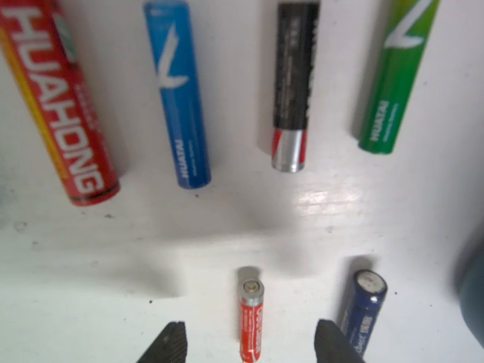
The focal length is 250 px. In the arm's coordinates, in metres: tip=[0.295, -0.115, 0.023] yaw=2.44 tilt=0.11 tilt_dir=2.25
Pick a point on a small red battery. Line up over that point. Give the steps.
Small red battery: pixel (250, 310)
Going straight down, the gripper lands at: (252, 311)
Offset right in the image ~ -0.001 m
Offset up in the image ~ 0.001 m
Image right, in the arm's axes = (cos(yaw), sin(yaw)) = (cos(2.44), sin(2.44)) = (-0.764, 0.645)
Image up, in the arm's axes = (-sin(yaw), cos(yaw)) = (-0.645, -0.764)
Move = offset right * image right + offset up * image up = -0.001 * (-0.764, 0.645) + 0.001 * (-0.645, -0.764) = (0.000, -0.001) m
Goal = tip + move = (0.295, -0.115) + (0.000, -0.001) = (0.295, -0.116) m
Distance to move = sqrt(0.000**2 + (-0.001)**2) = 0.001 m
Already lined up (within 0.02 m)? 0.001 < 0.02, so yes
